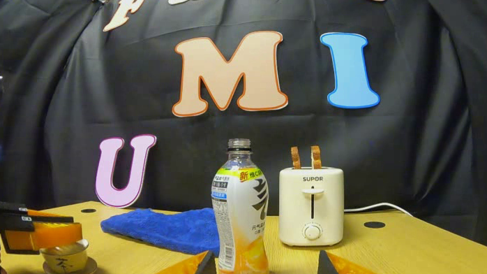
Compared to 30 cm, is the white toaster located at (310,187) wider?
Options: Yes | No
No
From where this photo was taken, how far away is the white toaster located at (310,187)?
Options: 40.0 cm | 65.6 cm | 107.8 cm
40.0 cm
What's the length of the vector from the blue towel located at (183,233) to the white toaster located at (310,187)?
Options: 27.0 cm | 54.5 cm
27.0 cm
